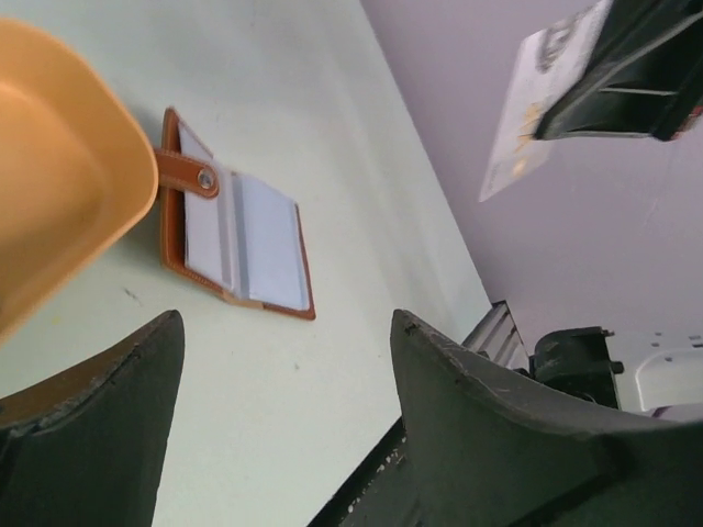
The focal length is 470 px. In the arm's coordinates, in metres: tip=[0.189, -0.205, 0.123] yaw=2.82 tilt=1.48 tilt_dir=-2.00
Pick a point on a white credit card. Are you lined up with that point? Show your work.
White credit card: at (555, 52)
Spot straight below the gripper: (96, 394)
Offset right in the image ≈ 0.061 m
Offset up in the image ≈ 0.112 m
Image right, in the arm's axes = (cos(yaw), sin(yaw)) = (cos(2.82), sin(2.82)) = (-0.949, 0.316)
Image up, in the arm's axes = (-sin(yaw), cos(yaw)) = (-0.316, -0.949)
Move = offset right * image right + offset up * image up = 0.061 * (-0.949, 0.316) + 0.112 * (-0.316, -0.949) = (-0.093, -0.087) m
Target = tip + move = (0.189, -0.205) + (-0.093, -0.087) = (0.096, -0.292) m
Distance to move = sqrt((-0.093)^2 + (-0.087)^2) = 0.127 m
Lined up (within 0.02 m)? 0.127 >= 0.02, so no
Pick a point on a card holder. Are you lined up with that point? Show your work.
Card holder: at (187, 175)
Spot straight below the gripper: (96, 394)
Offset right in the image ≈ 0.001 m
Offset up in the image ≈ 0.107 m
Image right, in the arm's axes = (cos(yaw), sin(yaw)) = (cos(2.82), sin(2.82)) = (-0.949, 0.316)
Image up, in the arm's axes = (-sin(yaw), cos(yaw)) = (-0.316, -0.949)
Move = offset right * image right + offset up * image up = 0.001 * (-0.949, 0.316) + 0.107 * (-0.316, -0.949) = (-0.035, -0.101) m
Target = tip + move = (0.189, -0.205) + (-0.035, -0.101) = (0.154, -0.306) m
Distance to move = sqrt((-0.035)^2 + (-0.101)^2) = 0.107 m
Lined up (within 0.02 m)? 0.107 >= 0.02, so no
